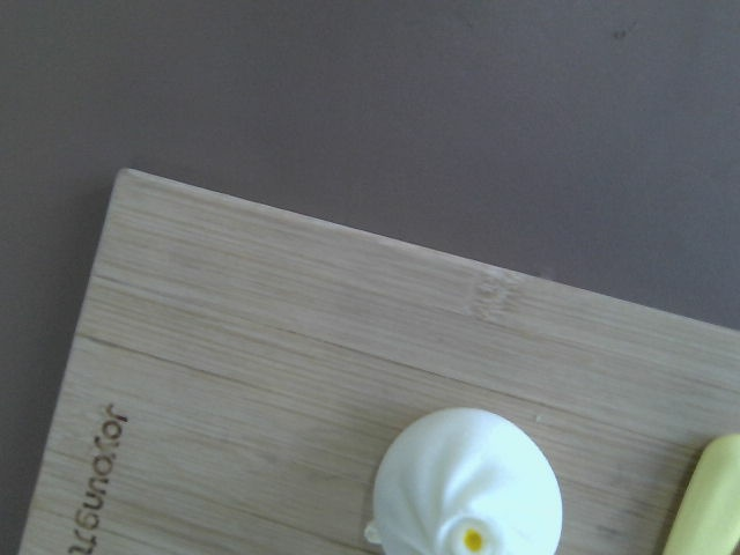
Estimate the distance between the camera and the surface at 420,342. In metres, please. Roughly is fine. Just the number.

0.19

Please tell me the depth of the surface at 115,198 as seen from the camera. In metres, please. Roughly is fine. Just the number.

0.20

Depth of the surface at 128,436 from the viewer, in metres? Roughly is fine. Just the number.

0.20

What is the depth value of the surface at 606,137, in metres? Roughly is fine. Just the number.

0.20

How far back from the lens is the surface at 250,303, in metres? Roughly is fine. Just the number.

0.19

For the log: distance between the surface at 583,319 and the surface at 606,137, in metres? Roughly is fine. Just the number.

0.07

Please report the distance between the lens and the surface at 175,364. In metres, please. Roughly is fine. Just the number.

0.19

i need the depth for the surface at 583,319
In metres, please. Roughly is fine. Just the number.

0.18

